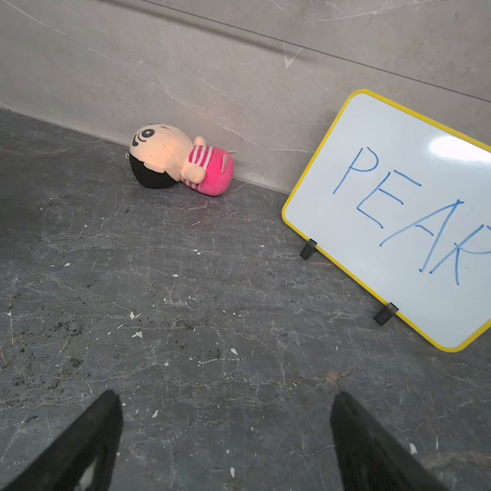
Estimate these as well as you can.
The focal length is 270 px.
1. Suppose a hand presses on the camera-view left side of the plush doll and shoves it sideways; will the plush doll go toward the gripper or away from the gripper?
toward the gripper
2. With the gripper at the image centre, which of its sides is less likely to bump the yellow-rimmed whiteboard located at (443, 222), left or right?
left
